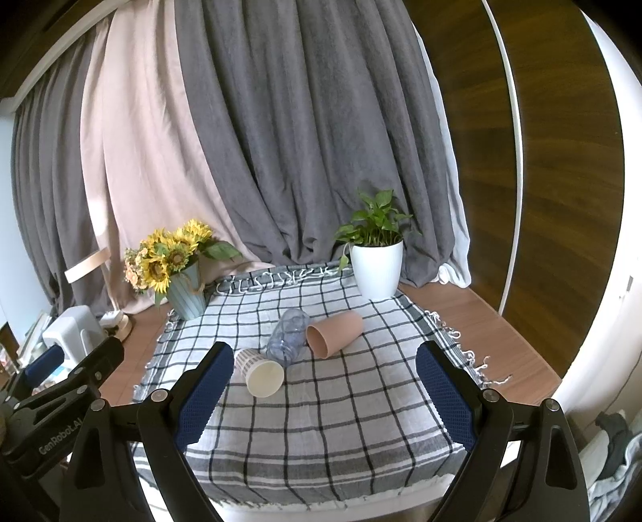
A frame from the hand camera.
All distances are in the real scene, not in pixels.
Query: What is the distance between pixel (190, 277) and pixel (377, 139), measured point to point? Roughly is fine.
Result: That's roughly 63 cm.
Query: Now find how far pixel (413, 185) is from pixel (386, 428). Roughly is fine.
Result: 54 cm or so.
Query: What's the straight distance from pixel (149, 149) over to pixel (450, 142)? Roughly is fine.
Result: Around 88 cm.
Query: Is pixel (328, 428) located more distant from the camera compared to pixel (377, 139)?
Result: no
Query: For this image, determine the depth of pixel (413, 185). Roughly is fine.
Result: Its depth is about 57 cm.
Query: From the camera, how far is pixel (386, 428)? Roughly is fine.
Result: Approximately 32 cm.
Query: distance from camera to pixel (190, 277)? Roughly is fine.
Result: About 62 cm from the camera.
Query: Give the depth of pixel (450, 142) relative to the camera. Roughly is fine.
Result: 54 cm.
